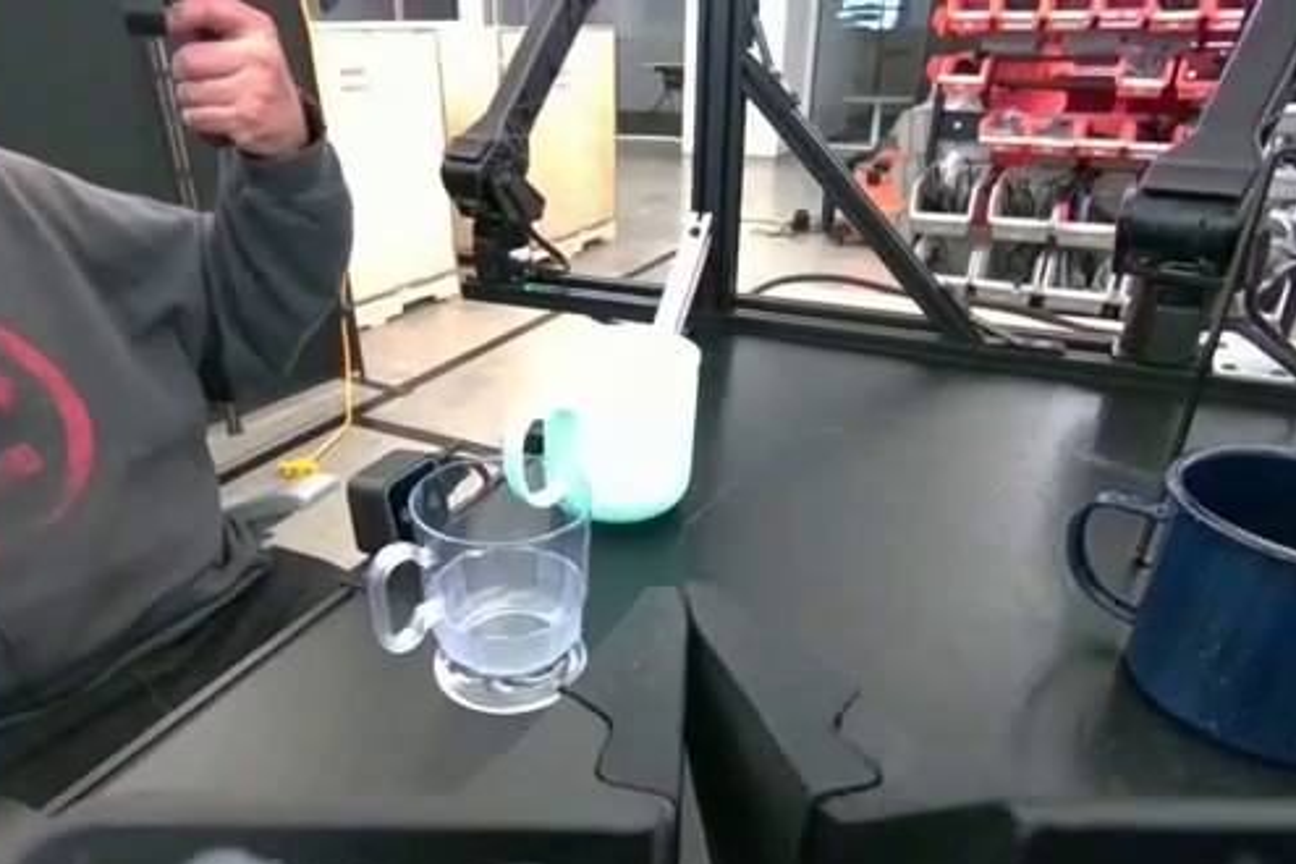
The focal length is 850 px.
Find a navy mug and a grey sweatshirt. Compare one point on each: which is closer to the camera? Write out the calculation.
Navy mug: pixel (1276, 616), depth ≈ 29.5 cm
Grey sweatshirt: pixel (6, 312), depth ≈ 62.8 cm
Compare the depths: 29.5 < 62.8
Closer to the camera: navy mug
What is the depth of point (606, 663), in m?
0.080
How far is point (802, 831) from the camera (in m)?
0.061
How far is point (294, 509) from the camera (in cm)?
98.9
